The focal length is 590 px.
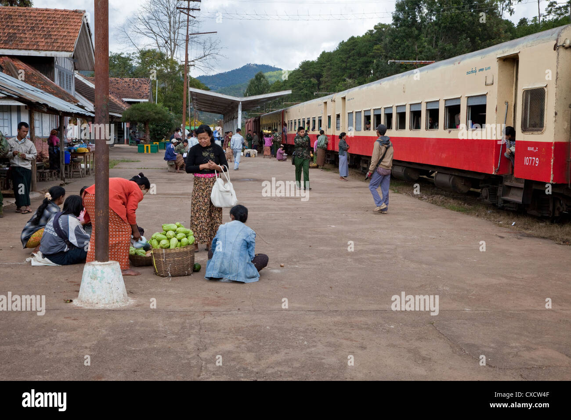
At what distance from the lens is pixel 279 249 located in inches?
336

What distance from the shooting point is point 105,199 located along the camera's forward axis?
5.67 m

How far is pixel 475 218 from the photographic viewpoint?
1167 centimetres

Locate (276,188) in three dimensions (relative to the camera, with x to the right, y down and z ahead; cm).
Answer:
(-27, -65, 1752)

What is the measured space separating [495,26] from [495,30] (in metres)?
0.37

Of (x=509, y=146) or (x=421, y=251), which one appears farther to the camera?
(x=509, y=146)

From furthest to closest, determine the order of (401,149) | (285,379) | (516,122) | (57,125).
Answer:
(57,125) → (401,149) → (516,122) → (285,379)

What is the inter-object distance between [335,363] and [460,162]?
9781 mm

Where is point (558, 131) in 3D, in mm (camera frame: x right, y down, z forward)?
(4461, -1279, 9602)

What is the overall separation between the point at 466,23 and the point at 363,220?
4201cm

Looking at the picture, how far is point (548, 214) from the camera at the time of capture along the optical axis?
10570mm

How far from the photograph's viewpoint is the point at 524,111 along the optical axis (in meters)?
10.5

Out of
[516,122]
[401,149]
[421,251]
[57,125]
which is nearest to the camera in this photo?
[421,251]

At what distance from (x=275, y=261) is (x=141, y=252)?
171 cm

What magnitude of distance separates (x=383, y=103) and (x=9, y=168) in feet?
37.3

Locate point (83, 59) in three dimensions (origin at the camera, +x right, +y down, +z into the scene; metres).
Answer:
(-9.71, -7.23, 28.27)

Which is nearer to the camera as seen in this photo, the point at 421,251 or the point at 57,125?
the point at 421,251

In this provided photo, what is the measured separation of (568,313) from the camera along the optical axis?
557 centimetres

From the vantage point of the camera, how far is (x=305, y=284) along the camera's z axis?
21.5ft

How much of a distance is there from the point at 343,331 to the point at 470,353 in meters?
1.02

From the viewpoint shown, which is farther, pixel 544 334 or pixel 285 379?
pixel 544 334

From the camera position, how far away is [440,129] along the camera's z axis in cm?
1425

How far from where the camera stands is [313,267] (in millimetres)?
7398
